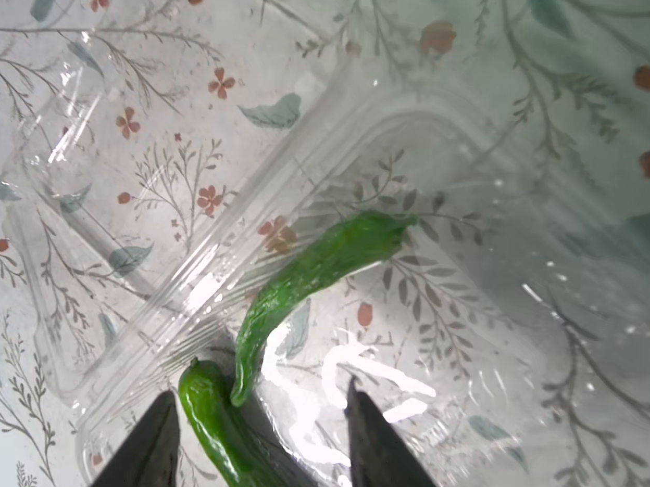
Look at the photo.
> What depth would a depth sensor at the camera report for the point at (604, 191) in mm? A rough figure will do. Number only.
131
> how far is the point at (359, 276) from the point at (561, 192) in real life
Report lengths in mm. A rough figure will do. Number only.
74
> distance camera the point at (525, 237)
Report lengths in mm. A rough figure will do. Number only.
137
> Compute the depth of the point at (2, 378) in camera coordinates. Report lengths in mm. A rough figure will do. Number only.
202
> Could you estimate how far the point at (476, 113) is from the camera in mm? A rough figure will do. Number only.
133
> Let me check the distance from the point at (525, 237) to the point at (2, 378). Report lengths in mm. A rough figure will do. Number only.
297
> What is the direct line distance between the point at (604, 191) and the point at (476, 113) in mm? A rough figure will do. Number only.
46
